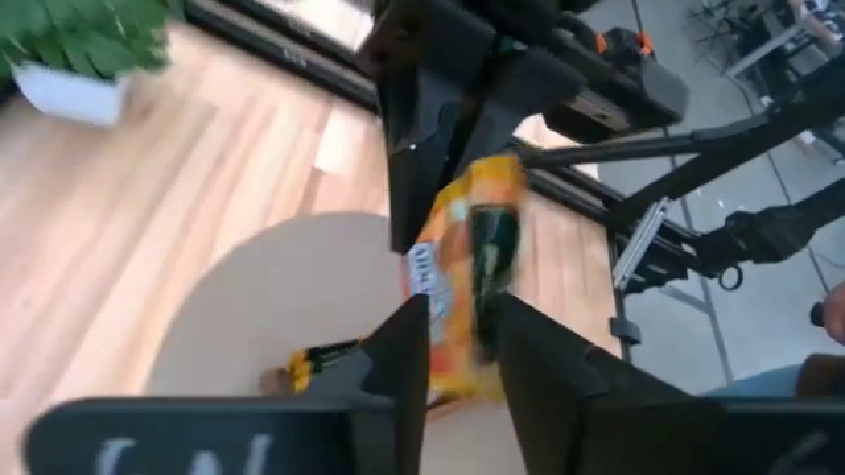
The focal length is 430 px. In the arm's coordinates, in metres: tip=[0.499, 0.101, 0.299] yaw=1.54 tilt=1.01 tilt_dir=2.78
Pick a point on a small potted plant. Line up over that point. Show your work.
Small potted plant: pixel (74, 41)
Going straight down, the gripper lands at: (434, 336)
Offset right in the image: about -0.193 m
Offset up in the image: about 0.229 m
Image right, in the arm's axes = (cos(yaw), sin(yaw)) = (cos(1.54), sin(1.54)) = (0.031, 1.000)
Image up, in the arm's axes = (-sin(yaw), cos(yaw)) = (-1.000, 0.031)
Move = offset right * image right + offset up * image up = -0.193 * (0.031, 1.000) + 0.229 * (-1.000, 0.031) = (-0.235, -0.186) m
New position = tip + move = (0.499, 0.101) + (-0.235, -0.186) = (0.264, -0.085) m
Length of the move = sqrt((-0.235)^2 + (-0.186)^2) = 0.300 m
Already lined up (within 0.02 m)? 0.300 >= 0.02, so no
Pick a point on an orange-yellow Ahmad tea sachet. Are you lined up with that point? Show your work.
Orange-yellow Ahmad tea sachet: pixel (462, 255)
Going straight down, the gripper lands at: (434, 336)
Offset right in the image: about 0.003 m
Offset up in the image: about 0.022 m
Image right, in the arm's axes = (cos(yaw), sin(yaw)) = (cos(1.54), sin(1.54)) = (0.031, 1.000)
Image up, in the arm's axes = (-sin(yaw), cos(yaw)) = (-1.000, 0.031)
Move = offset right * image right + offset up * image up = 0.003 * (0.031, 1.000) + 0.022 * (-1.000, 0.031) = (-0.022, 0.004) m
New position = tip + move = (0.499, 0.101) + (-0.022, 0.004) = (0.477, 0.105) m
Length of the move = sqrt((-0.022)^2 + 0.004^2) = 0.022 m
Lined up (within 0.02 m)? 0.022 >= 0.02, so no
